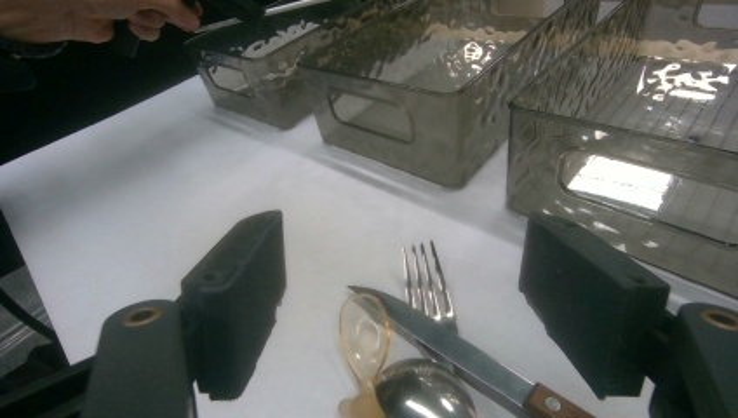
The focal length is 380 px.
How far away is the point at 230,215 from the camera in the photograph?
11.93 inches

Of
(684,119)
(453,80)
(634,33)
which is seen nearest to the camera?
(684,119)

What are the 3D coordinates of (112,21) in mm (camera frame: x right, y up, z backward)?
(-238, 174, -349)

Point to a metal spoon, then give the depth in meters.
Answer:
(418,396), 0.168 meters

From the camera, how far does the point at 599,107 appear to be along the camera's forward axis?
0.32m

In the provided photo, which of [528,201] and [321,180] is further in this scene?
[321,180]

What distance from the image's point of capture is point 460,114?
0.772 ft

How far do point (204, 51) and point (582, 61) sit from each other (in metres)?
0.35

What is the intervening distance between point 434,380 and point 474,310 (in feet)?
0.15

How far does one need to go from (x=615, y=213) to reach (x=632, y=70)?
0.768ft

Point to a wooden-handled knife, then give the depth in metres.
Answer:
(453, 343), 0.183 metres

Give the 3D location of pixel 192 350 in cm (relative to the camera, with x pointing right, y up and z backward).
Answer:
(-3.1, -2.5, -6.5)

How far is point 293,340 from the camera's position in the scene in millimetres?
209

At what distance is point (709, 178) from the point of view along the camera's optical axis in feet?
0.51

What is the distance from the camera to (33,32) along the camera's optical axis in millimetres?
315

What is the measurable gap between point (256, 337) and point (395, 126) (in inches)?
9.11

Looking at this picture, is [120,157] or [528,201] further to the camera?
[120,157]

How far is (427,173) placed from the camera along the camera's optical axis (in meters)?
0.28

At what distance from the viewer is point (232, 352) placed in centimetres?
6.8

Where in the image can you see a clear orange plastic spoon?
(364, 335)
